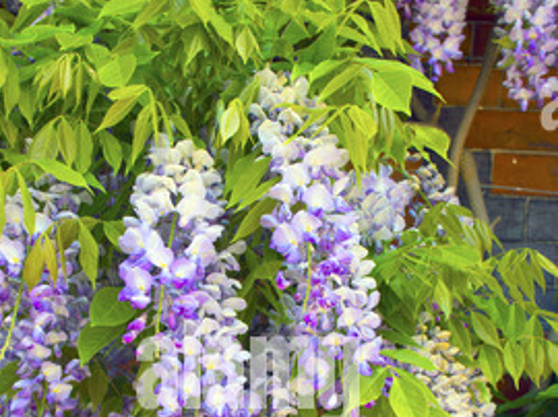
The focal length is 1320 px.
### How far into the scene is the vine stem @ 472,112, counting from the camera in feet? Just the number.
6.1

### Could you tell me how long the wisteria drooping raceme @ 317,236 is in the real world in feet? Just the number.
1.0

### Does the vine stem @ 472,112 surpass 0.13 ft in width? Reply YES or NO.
NO

